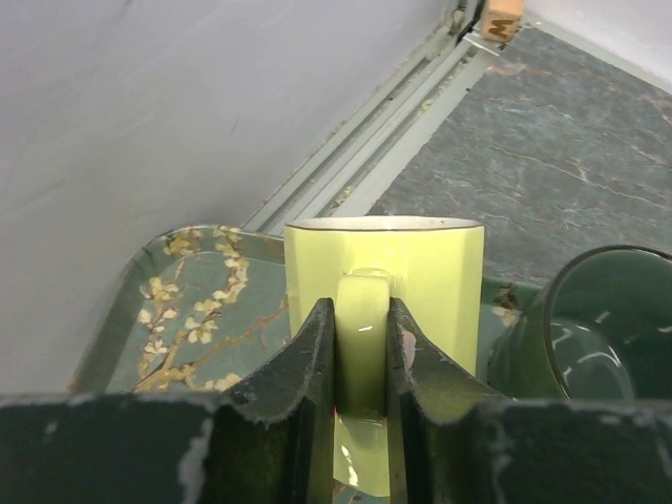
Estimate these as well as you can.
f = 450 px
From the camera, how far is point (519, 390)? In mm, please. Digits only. 199
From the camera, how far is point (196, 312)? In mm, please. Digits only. 271
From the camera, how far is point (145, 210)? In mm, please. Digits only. 257
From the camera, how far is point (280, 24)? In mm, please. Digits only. 259
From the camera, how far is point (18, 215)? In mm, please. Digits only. 195
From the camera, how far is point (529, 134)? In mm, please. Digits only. 330
